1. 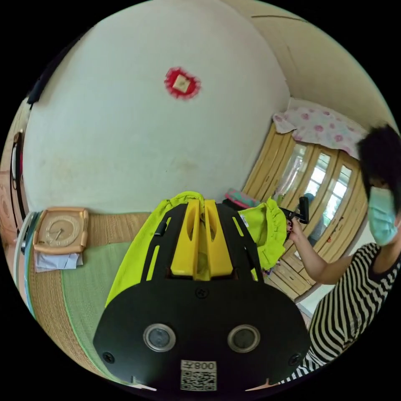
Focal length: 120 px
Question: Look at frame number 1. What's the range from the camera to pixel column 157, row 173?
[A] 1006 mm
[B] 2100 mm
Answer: A

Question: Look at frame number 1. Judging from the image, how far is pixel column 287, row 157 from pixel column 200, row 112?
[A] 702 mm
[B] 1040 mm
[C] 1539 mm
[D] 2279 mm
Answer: C

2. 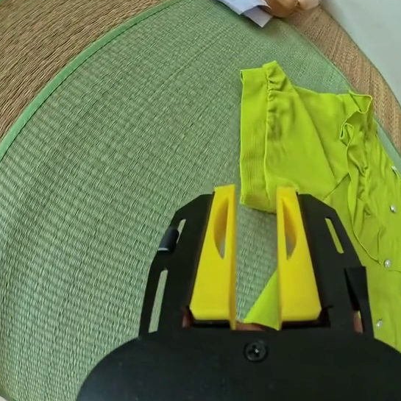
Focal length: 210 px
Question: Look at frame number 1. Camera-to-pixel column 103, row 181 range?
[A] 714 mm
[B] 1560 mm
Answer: A

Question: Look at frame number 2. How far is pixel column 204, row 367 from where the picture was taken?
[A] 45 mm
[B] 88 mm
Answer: A

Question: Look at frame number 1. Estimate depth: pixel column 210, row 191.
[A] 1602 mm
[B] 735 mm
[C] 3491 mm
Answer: A

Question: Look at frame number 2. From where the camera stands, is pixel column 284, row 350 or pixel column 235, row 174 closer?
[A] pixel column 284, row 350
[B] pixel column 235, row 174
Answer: A

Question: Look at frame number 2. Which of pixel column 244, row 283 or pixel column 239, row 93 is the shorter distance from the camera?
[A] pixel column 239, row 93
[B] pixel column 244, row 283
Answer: B

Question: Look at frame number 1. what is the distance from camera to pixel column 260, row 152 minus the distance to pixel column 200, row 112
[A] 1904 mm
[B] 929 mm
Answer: B

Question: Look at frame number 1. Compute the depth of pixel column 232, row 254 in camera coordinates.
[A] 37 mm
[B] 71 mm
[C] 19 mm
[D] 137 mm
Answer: B

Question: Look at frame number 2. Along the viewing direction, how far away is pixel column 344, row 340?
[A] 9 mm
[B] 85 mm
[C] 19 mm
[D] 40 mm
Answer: D

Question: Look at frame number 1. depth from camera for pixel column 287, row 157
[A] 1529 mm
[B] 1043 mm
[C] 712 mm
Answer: A

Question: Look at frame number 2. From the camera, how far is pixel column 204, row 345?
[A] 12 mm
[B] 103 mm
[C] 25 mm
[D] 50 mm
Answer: D

